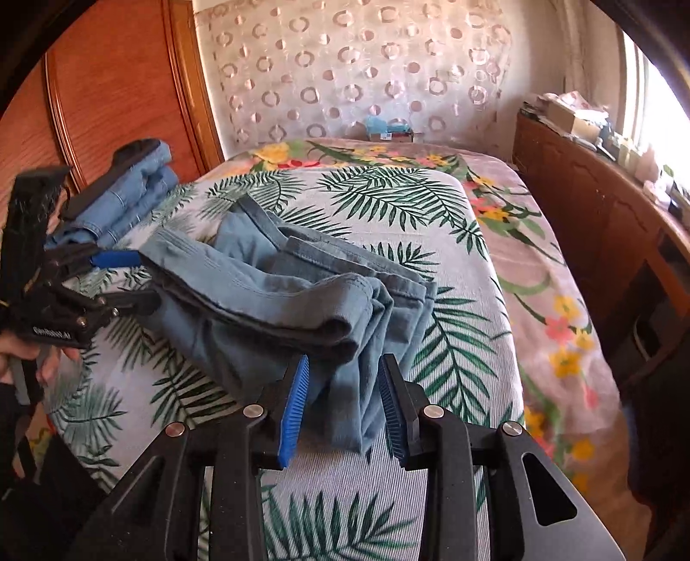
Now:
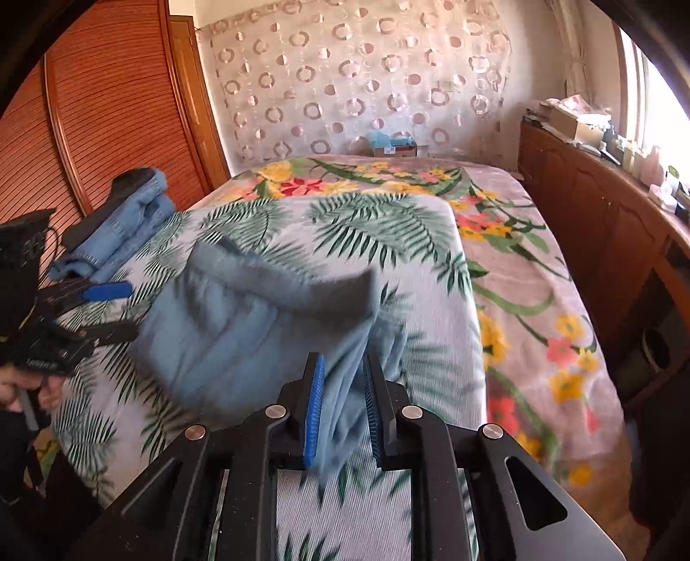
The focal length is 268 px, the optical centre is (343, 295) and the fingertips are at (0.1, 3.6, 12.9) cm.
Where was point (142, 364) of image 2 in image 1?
[151, 330]
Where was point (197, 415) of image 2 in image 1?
[216, 380]
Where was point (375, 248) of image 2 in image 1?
[394, 213]
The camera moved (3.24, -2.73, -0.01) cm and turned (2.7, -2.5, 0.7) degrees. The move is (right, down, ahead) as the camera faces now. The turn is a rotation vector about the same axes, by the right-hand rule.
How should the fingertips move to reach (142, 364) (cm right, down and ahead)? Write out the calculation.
Match in image 1: (151, 330)
Lens distortion: too large to triangulate
Depth by eye ≈ 18.0 cm
Right of the camera ≈ -17.6 cm
Down from the camera ≈ 6.1 cm
Offset = (right, down, depth) − fingertips = (-17.6, 6.1, 18.0) − (0.1, 3.6, 12.9) = (-17.7, 2.5, 5.1) cm
Between the fingers? no
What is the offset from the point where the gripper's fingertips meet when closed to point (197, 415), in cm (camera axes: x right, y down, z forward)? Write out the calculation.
Match in image 1: (216, 380)
Lens distortion: too large to triangulate
Depth by eye ≈ 15.5 cm
Right of the camera ≈ -10.3 cm
Down from the camera ≈ 8.5 cm
Offset = (right, down, depth) − fingertips = (-10.3, 8.5, 15.5) − (0.1, 3.6, 12.9) = (-10.4, 4.9, 2.6) cm
Between the fingers? no
